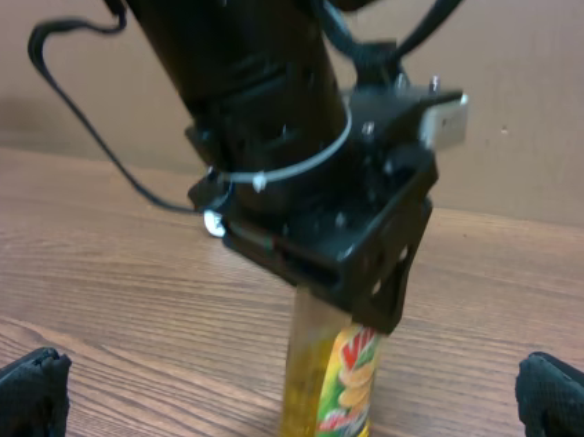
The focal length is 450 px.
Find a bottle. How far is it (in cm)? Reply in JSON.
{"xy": [333, 346], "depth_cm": 22.9}
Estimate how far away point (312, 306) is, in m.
0.227
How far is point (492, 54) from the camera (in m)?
0.523
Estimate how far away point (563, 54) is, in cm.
49.9
